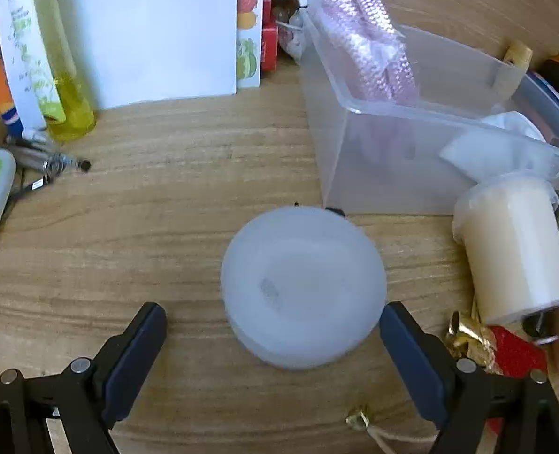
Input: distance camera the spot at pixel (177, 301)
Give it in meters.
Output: 0.123 m
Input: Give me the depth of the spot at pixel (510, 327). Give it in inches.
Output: 4.8 in
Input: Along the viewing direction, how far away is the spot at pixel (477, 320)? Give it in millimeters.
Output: 117 mm
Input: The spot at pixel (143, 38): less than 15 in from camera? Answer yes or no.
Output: yes
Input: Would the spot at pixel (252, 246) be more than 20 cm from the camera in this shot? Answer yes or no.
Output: no
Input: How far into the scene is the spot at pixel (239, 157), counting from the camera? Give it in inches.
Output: 7.0 in
